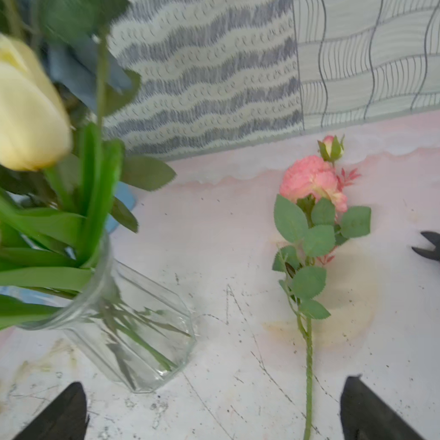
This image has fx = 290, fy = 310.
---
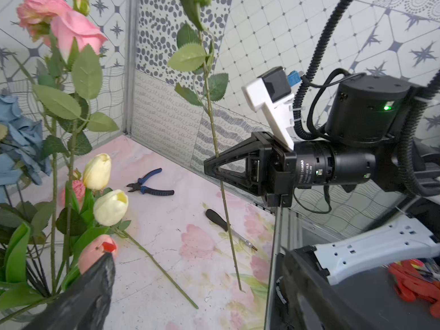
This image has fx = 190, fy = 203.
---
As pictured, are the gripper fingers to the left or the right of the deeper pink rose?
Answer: right
